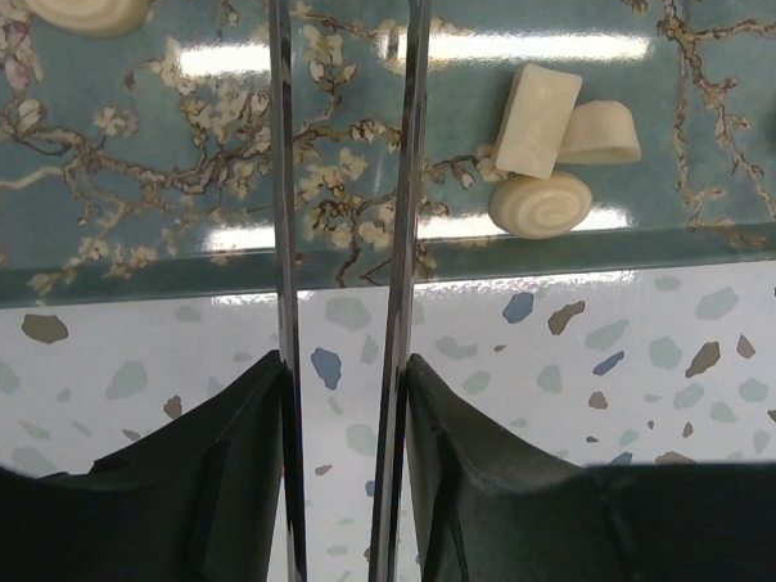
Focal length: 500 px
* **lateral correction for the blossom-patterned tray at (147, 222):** Left
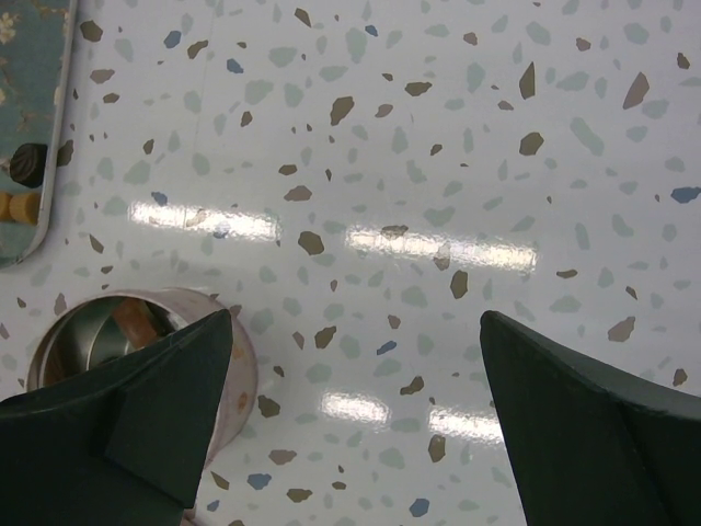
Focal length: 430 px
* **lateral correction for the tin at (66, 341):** Left
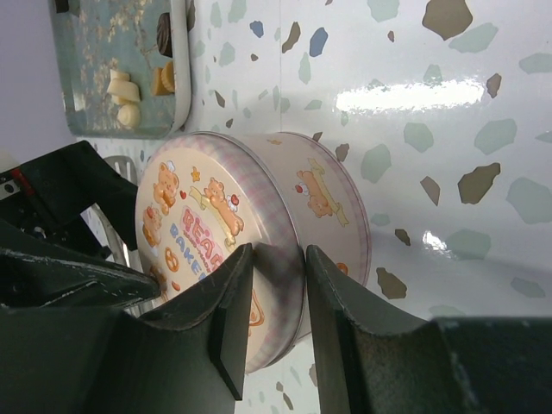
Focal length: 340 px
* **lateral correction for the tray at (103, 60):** Left
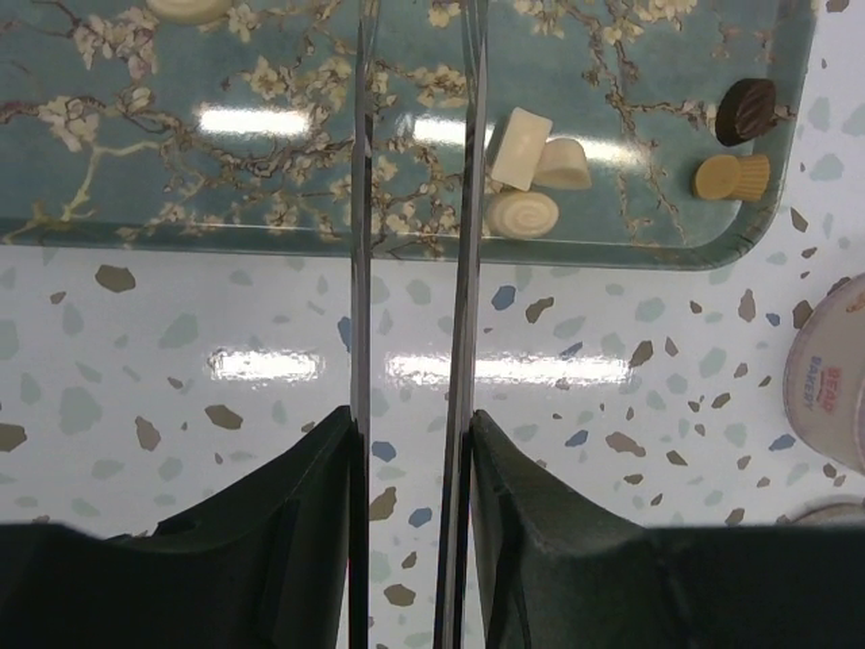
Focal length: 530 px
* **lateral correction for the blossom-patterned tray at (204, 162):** Left
